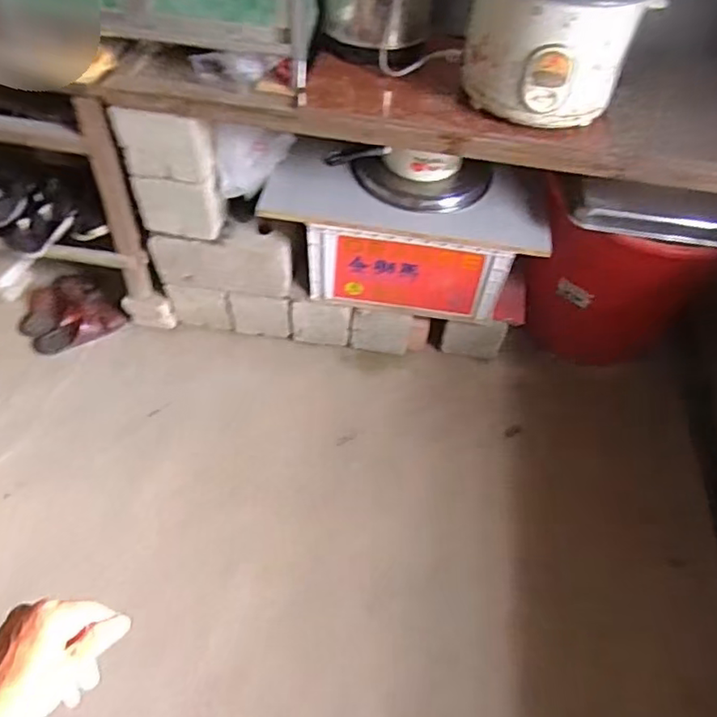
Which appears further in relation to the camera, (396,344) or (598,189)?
(396,344)

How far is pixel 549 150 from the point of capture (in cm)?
108.9

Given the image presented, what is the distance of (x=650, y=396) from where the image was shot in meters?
1.50

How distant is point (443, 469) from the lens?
4.604ft

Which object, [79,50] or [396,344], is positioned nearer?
[79,50]

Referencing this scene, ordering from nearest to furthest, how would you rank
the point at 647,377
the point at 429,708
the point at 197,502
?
the point at 429,708, the point at 197,502, the point at 647,377

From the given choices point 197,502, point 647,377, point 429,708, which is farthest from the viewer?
point 647,377

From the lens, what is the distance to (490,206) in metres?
1.38

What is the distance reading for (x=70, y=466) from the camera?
1379 mm

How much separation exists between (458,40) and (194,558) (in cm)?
120.9

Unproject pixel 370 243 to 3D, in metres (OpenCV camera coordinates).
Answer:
(0.028, -0.265, 1.347)

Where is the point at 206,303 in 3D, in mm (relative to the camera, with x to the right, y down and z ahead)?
(-409, -150, 1593)

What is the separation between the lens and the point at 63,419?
145.1 centimetres

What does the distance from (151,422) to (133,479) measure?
0.15 m

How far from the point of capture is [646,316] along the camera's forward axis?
4.847 ft

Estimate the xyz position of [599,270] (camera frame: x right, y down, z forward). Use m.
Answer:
(0.627, -0.229, 1.495)

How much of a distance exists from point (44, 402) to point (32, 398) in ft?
0.11

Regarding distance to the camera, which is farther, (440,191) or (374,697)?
(440,191)

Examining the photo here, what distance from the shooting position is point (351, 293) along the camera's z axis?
4.870 ft

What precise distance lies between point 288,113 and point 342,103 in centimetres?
10.7

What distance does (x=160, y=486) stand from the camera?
136.7cm

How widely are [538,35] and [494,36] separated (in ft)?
0.30

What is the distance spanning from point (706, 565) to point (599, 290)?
0.71 m
